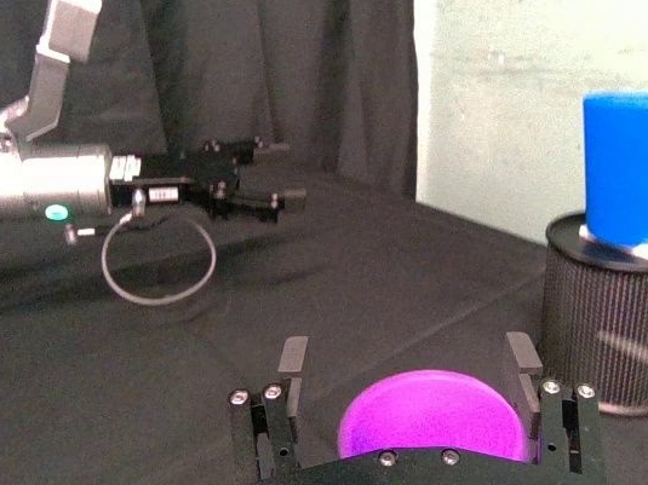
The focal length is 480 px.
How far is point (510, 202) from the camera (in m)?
0.906
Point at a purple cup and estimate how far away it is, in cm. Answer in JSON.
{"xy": [416, 409], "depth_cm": 19.8}
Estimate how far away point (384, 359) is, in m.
0.338
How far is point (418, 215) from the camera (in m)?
0.620
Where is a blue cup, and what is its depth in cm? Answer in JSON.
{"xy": [642, 134], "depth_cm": 24.5}
